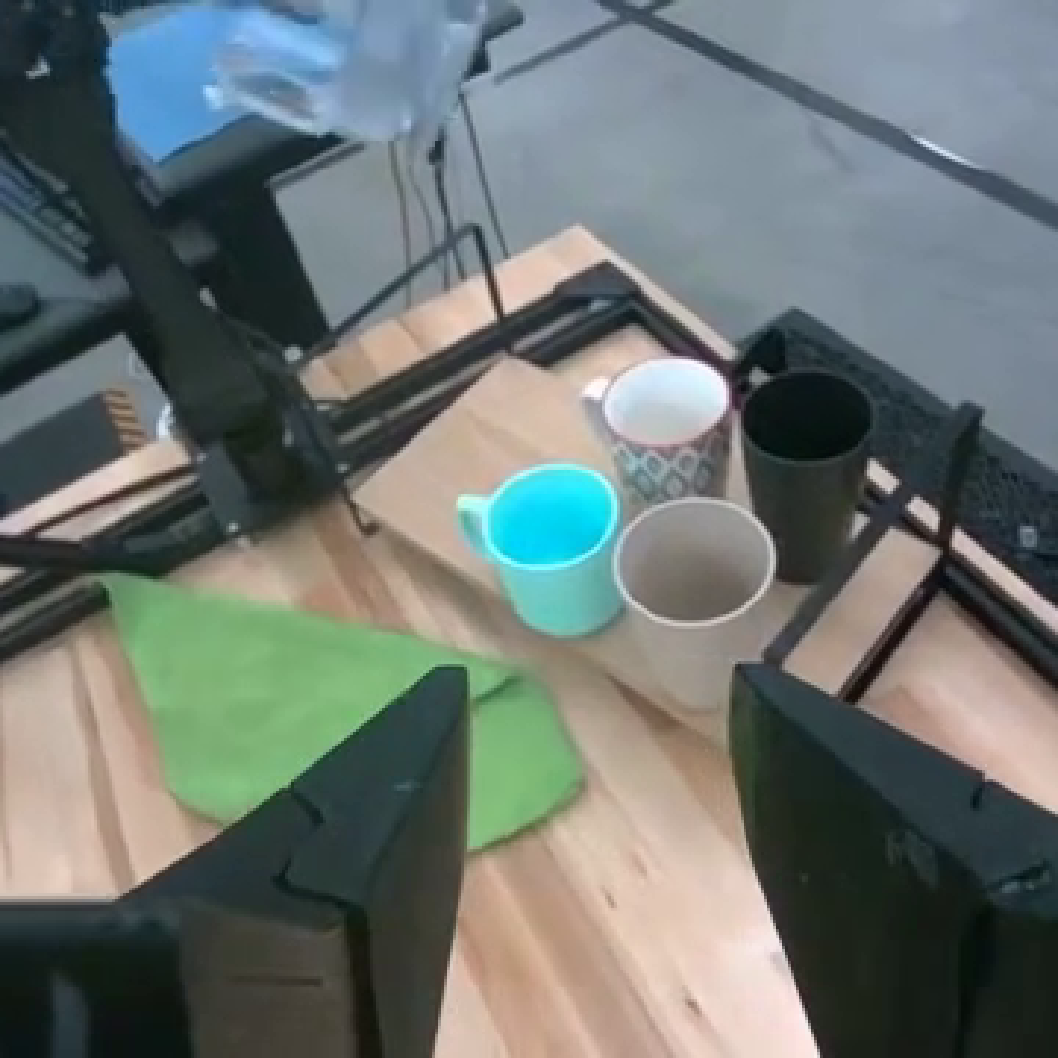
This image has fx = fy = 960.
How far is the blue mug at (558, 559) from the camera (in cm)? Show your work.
Actual size ~ 11.4 cm
Endpoints: (523, 472), (588, 632)
Size in pixels = sqrt((588 - 523)**2 + (632 - 472)**2) = 173 px
Depth = focal length * actual size / size in pixels = 960 * 11.4 / 173 = 63.3 cm
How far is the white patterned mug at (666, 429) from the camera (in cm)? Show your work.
Actual size ~ 8.4 cm
Endpoints: (602, 437), (733, 421)
Size in pixels = sqrt((733 - 602)**2 + (437 - 421)**2) = 132 px
Depth = focal length * actual size / size in pixels = 960 * 8.4 / 132 = 61.1 cm
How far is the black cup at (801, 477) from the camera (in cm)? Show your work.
Actual size ~ 6.4 cm
Endpoints: (747, 477), (862, 477)
Size in pixels = 862 - 747 = 115 px
Depth = focal length * actual size / size in pixels = 960 * 6.4 / 115 = 53.4 cm
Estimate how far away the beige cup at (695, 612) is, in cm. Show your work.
Actual size ~ 12.6 cm
Endpoints: (695, 498), (695, 706)
Size in pixels = 706 - 498 = 208 px
Depth = focal length * actual size / size in pixels = 960 * 12.6 / 208 = 58.2 cm
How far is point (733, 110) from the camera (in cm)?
273.4
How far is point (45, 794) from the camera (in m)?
0.722
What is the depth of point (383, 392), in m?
0.906
